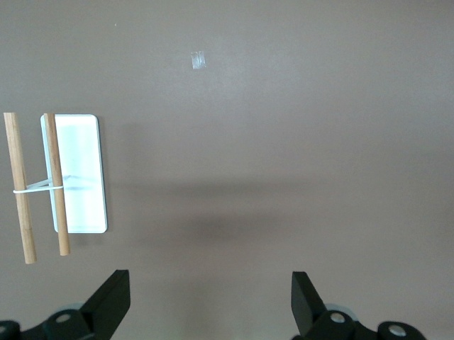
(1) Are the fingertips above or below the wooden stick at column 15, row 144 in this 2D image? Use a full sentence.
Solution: The fingertips appear below the wooden stick at column 15, row 144 in the 2D image.
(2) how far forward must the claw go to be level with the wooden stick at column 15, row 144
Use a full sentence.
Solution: Projected onto the approach axis, the distance from the fingertips to the wooden stick at column 15, row 144 comes to 0.253 metres.
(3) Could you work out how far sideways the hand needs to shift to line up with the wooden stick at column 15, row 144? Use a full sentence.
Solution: The lateral offset of the wooden stick at column 15, row 144 from the gripper fingertips is 0.312 metres to the left.
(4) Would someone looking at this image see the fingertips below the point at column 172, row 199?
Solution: Yes.
